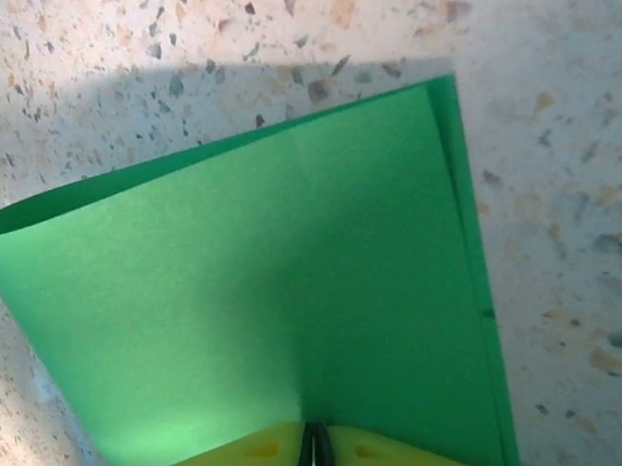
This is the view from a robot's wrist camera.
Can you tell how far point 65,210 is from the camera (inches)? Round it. 4
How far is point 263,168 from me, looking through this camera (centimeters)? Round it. 8
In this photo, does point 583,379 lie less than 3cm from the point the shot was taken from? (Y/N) N
